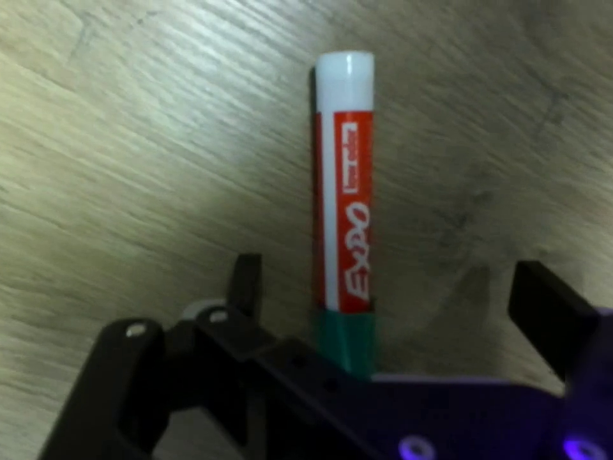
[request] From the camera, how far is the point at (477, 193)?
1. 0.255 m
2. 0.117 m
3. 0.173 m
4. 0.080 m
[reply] 3
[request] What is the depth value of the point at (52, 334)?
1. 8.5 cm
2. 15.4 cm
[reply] 2
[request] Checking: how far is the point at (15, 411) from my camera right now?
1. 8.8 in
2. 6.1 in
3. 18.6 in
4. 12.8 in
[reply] 2
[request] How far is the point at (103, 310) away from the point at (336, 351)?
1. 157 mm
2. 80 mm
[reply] 2
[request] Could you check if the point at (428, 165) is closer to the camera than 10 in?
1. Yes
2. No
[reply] 1
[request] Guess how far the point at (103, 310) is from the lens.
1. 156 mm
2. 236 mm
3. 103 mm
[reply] 1
